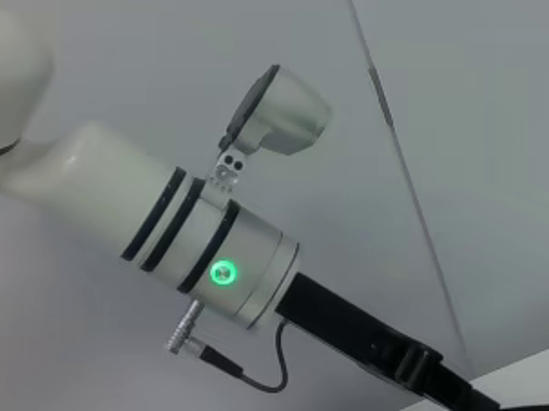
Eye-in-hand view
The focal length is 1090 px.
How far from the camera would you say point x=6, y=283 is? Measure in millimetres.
Around 737 mm.
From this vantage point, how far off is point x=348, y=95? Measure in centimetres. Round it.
Roughly 75 cm from the viewpoint.
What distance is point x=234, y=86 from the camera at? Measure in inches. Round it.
I'd estimate 29 in.
